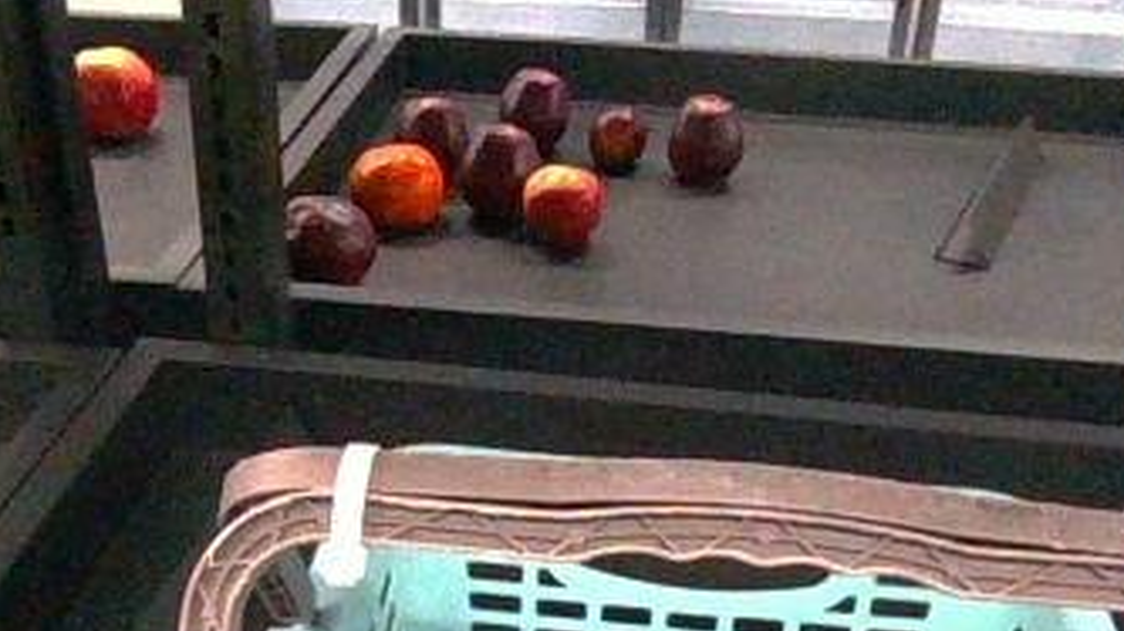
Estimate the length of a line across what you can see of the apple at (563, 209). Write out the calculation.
Physical size: about 7.4 cm
Edge pixels: (563, 167), (563, 251)
Size in pixels = 251 - 167 = 84 px
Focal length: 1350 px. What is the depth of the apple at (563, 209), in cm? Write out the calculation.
Distance from the camera = focal length * physical size / size in pixels = 1350 * 7.4 / 84 = 118.9 cm
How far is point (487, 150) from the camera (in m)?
1.25
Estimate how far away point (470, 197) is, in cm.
126.1
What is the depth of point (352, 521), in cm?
32.9
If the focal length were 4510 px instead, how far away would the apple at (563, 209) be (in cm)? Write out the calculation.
Distance from the camera = focal length * physical size / size in pixels = 4510 * 7.4 / 84 = 397.3 cm
